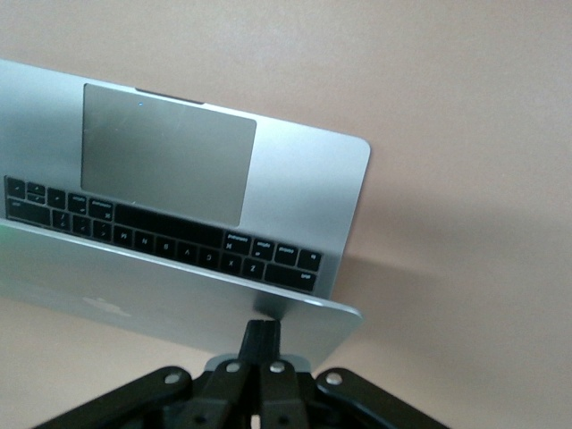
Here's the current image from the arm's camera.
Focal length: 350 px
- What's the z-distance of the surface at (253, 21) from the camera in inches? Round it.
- 9 inches
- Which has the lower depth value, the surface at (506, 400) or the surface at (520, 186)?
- the surface at (520, 186)
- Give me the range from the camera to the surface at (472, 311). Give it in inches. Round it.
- 11 inches
